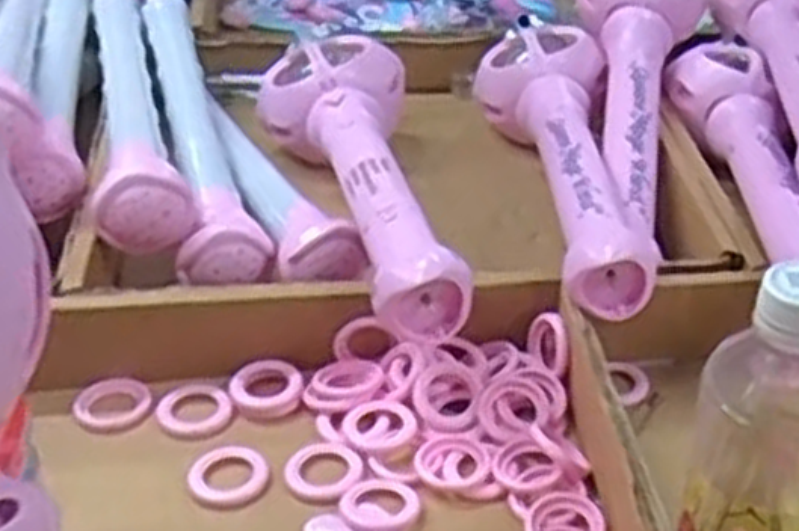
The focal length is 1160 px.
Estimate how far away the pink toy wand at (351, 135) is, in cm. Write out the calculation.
Edge pixels: (314, 39), (411, 339)
Actual span: about 19.5 cm
Span in pixels = sqrt((411 - 314)^2 + (339 - 39)^2) = 315 px
Depth = focal length * actual span / span in pixels = 1160 * 19.5 / 315 = 71.8 cm
